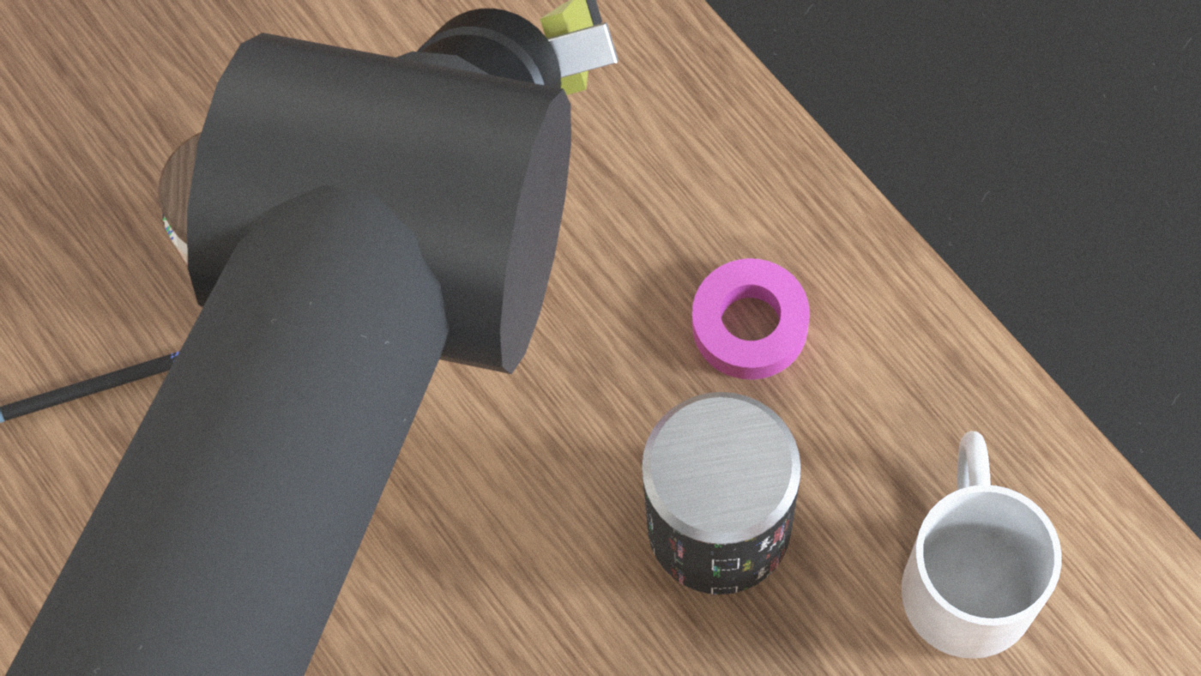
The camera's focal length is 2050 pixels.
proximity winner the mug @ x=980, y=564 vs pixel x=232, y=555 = pixel x=232, y=555
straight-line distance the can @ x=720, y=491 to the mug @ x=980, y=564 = 6.7 inches
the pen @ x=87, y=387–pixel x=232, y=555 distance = 21.3 inches
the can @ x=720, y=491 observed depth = 37.4 inches
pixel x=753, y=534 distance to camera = 37.2 inches
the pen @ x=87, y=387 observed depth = 43.0 inches
